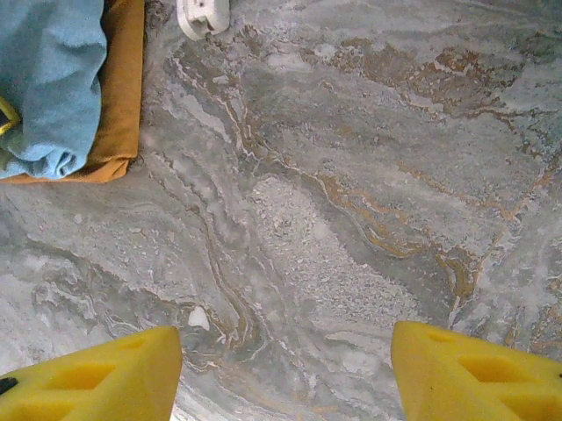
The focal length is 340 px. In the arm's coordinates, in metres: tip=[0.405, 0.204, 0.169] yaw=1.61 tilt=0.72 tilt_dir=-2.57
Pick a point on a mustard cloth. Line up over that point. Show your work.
Mustard cloth: pixel (120, 88)
Going straight down, the gripper lands at: (378, 295)
Error right in the picture ≈ -0.210 m
Error up in the picture ≈ 0.184 m
Picture right, in the arm's axes = (cos(yaw), sin(yaw)) = (cos(1.61), sin(1.61)) = (-0.039, 0.999)
Picture up, in the arm's axes = (-sin(yaw), cos(yaw)) = (-0.999, -0.039)
Move = error right × picture right + error up × picture up = -0.210 × (-0.039, 0.999) + 0.184 × (-0.999, -0.039) = (-0.176, -0.217) m
New position = tip + move = (0.405, 0.204) + (-0.176, -0.217) = (0.229, -0.013) m
Distance to move = √((-0.176)² + (-0.217)²) = 0.279 m
Lined up to begin with (within 0.02 m)? 0.279 ≥ 0.02, so no
